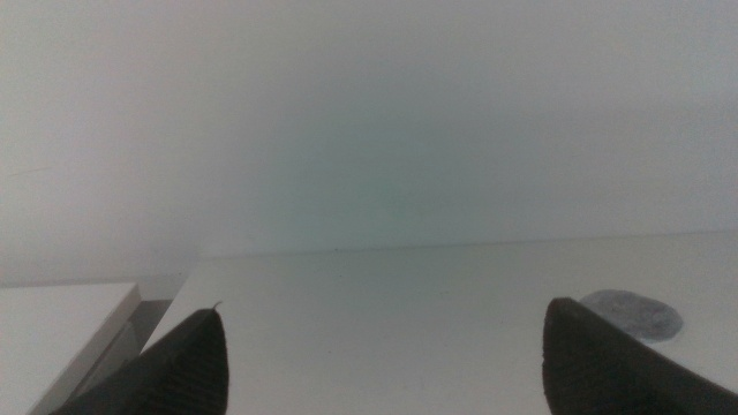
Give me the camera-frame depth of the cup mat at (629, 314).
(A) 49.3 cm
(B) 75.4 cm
A

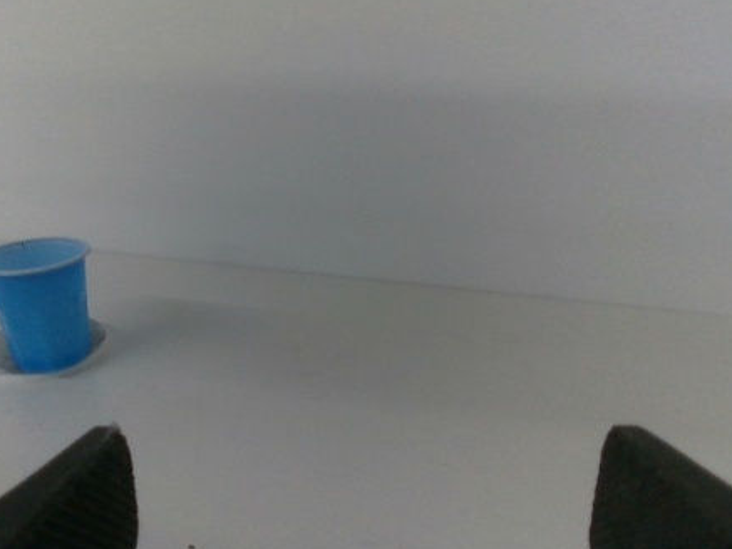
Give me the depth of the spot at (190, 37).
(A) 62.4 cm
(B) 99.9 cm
A

